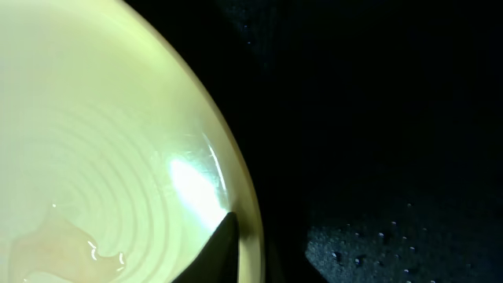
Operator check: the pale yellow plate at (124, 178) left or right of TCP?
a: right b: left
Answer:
b: left
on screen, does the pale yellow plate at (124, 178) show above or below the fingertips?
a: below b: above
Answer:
b: above
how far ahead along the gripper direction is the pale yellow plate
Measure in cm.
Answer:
1.1 centimetres
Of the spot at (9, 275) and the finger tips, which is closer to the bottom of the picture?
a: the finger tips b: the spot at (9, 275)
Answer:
b: the spot at (9, 275)
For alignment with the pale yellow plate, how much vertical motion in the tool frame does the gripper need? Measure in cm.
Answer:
up: 1.7 centimetres
